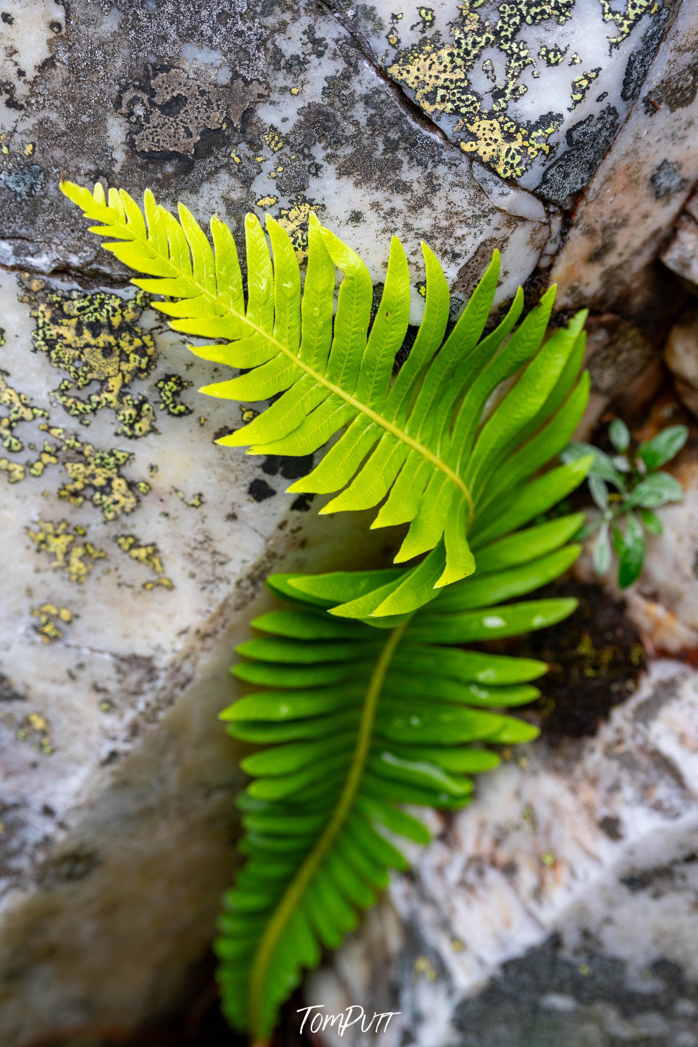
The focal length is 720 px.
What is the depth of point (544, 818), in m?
0.215
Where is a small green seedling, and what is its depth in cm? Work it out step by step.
Position in the image: (628, 493)
Edge pixels: (619, 585), (624, 422)
Span in the image = sqrt((624 - 619)^2 + (585 - 422)^2) = 163 px
True span ≈ 4.6 cm
Distance = focal length * true span / span in the image = 720 * 4.6 / 163 = 20.3 cm
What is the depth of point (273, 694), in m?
0.205
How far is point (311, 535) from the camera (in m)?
0.194
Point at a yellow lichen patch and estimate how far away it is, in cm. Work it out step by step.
Position in the image: (95, 352)
Edge pixels: (35, 279), (148, 432)
Span in the image = sqrt((148 - 35)^2 + (432 - 279)^2) = 190 px
True span ≈ 4.3 cm
Distance = focal length * true span / span in the image = 720 * 4.3 / 190 = 16.3 cm
